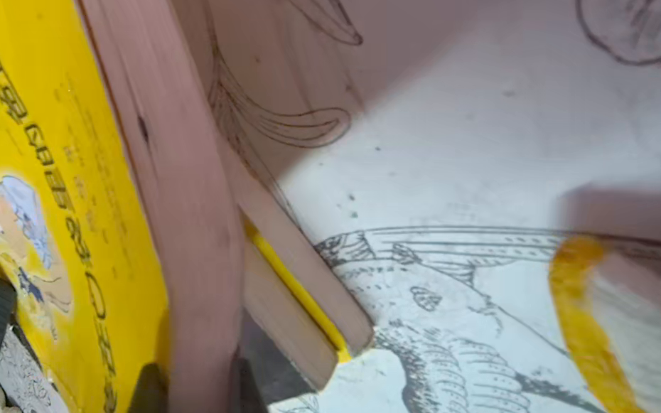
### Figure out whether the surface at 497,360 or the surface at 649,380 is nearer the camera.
The surface at 649,380

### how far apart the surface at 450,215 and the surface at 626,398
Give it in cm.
4.5 centimeters

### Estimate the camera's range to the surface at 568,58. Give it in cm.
10.6 centimeters

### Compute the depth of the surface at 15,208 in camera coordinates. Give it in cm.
16.3 centimeters

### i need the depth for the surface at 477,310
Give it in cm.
14.6 centimeters

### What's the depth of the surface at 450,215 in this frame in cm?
13.5 centimeters

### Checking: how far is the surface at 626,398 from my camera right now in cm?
12.8 centimeters

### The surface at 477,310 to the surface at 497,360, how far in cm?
1.4 centimeters

